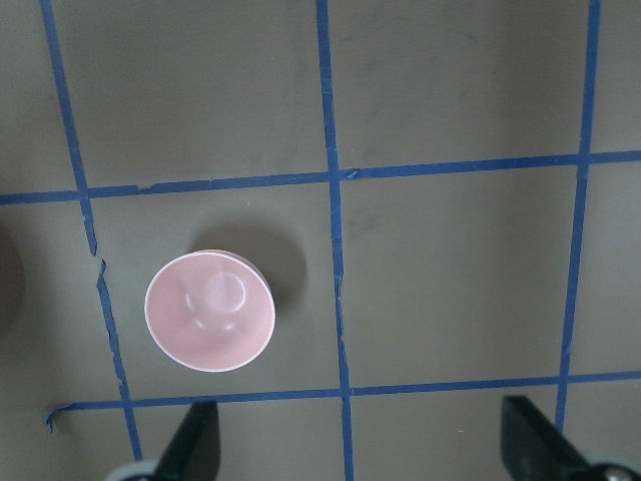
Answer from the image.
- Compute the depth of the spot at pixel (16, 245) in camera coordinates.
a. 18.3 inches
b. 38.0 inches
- a
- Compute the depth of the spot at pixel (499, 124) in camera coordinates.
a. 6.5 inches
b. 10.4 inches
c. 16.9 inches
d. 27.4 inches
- c
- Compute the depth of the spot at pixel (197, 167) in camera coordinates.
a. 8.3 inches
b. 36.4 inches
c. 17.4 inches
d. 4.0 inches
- c
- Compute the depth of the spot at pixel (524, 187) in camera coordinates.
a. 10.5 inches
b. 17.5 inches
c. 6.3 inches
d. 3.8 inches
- b
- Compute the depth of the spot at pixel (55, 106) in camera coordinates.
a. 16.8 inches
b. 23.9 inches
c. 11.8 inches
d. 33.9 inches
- a
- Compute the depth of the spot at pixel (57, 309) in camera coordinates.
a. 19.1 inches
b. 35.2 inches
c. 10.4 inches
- a
